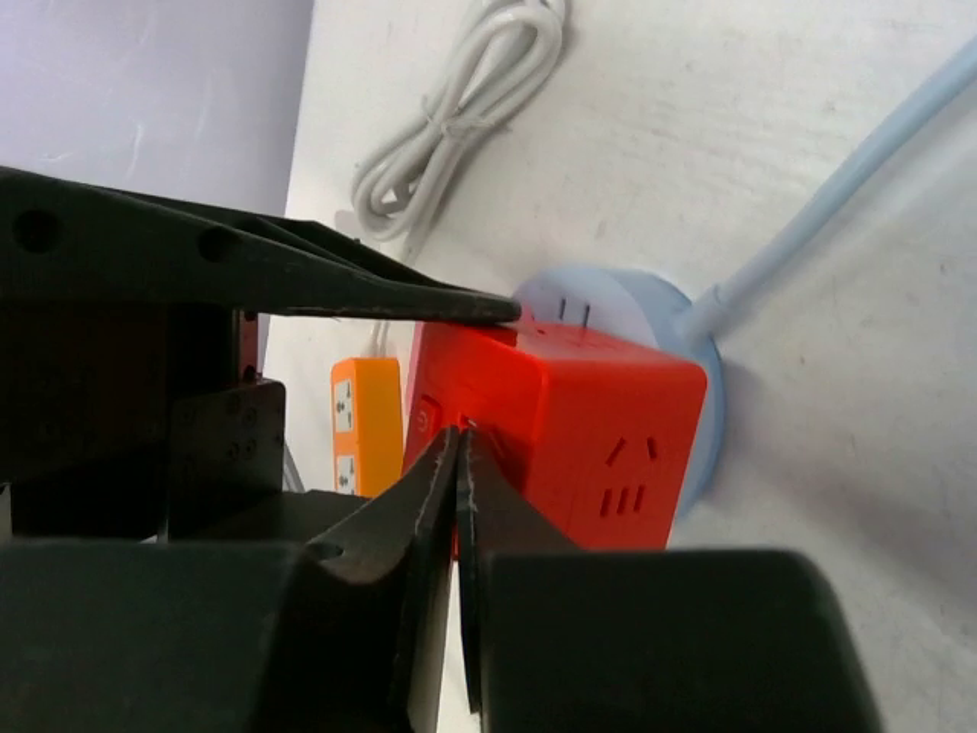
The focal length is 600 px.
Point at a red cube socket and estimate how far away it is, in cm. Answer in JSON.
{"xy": [588, 413], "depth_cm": 14.0}
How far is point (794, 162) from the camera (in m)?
0.173
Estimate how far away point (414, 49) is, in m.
0.382
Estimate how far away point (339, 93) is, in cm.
50.3
